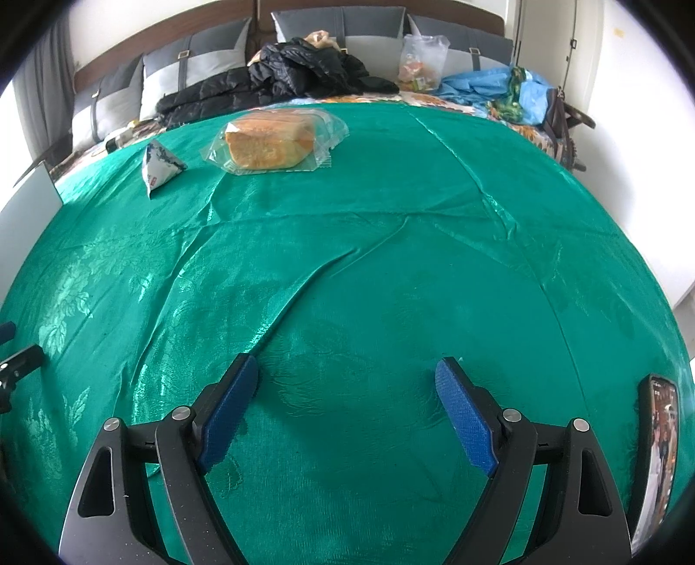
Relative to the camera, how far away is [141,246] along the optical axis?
0.175 meters

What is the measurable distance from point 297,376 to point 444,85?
1252 millimetres

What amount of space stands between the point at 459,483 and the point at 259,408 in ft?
0.315

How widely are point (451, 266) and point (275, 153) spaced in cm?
18.2

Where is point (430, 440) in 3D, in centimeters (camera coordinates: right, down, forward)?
(3.8, 6.6, 9.8)

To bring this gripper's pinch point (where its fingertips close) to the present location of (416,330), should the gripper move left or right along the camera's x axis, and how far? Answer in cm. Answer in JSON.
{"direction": "right", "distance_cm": 3.6}

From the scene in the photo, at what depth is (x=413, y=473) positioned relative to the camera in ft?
0.295

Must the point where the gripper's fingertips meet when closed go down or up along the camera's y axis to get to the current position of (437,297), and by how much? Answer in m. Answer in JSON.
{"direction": "up", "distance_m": 0.031}

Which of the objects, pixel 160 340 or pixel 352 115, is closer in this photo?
pixel 160 340

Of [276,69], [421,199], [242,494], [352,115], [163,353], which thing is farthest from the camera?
[276,69]

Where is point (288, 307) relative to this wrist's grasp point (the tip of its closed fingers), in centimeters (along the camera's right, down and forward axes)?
(-3.0, -2.6, 1.1)

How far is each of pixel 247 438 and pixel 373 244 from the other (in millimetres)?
132

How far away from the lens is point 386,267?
158 mm

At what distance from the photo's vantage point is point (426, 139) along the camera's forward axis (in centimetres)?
29.3

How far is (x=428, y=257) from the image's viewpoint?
163mm

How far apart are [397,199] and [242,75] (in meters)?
0.945

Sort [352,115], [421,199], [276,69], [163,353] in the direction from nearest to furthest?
[163,353], [421,199], [352,115], [276,69]

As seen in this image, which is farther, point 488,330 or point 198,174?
point 198,174

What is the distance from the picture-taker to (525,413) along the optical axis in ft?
0.330

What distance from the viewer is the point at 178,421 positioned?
6.4cm

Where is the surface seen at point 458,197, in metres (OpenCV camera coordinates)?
(0.101, -0.079, 0.208)

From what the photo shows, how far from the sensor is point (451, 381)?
9.5cm

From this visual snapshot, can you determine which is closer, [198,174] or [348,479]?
[348,479]

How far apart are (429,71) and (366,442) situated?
1.270 meters

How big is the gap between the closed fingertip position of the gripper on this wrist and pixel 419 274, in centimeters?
6.8

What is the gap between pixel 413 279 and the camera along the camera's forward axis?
0.499 ft

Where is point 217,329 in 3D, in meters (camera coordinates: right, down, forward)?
(-0.068, 0.022, 0.132)
